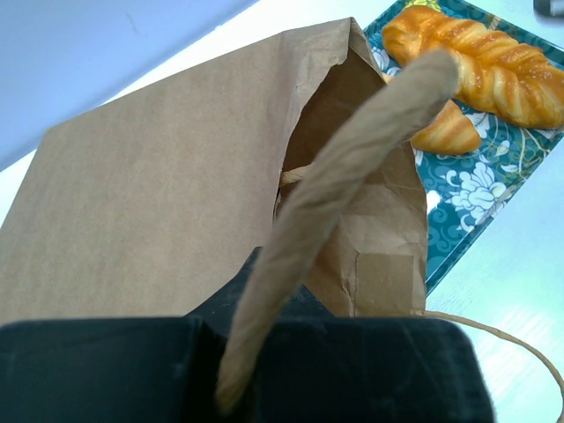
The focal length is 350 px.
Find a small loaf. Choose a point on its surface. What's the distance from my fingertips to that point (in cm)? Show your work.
Where the fingertips would meet: pixel (270, 254), depth ≈ 14.9 cm
Small loaf: pixel (508, 79), depth ≈ 36.5 cm
Ahead = object depth - fingertip depth = 36.5 - 14.9 = 21.6 cm
Right of the fingertips ≈ 24.5 cm
Down from the fingertips ≈ -16.3 cm
Straight-line distance = √(ahead² + right² + down²) = √(21.6² + 24.5² + (-16.3)²) = 36.5 cm
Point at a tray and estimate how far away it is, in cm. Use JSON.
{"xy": [471, 187], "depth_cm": 36.6}
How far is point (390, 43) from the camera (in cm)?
41.8
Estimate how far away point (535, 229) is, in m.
0.34
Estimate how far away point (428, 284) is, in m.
0.34
